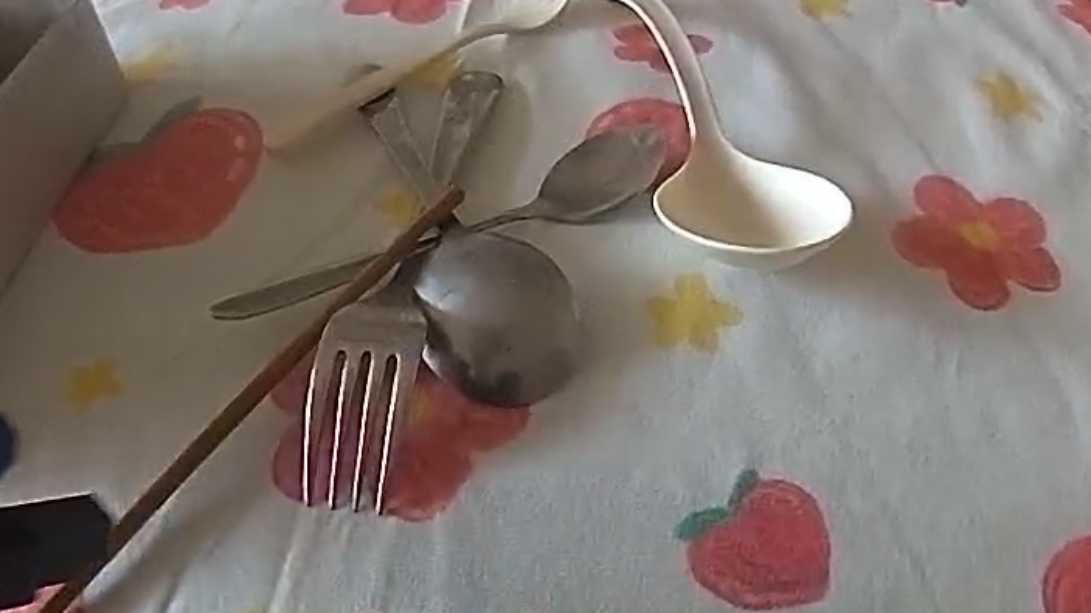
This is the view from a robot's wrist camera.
Q: Vertically in the frame, which direction is the cream ladle-shaped spoon @ x=744, y=207 from the metal spoon @ x=502, y=312: down or up?
A) down B) up
A: B) up
Q: From the camera's view, to reach the metal spoon @ x=502, y=312, which way must the cream ladle-shaped spoon @ x=744, y=207 travel horizontally?
A) right B) left
A: B) left
Q: So the gripper opens to 0.02 meters. Is the metal spoon @ x=502, y=312 too wide for it?
A) No B) Yes
A: B) Yes
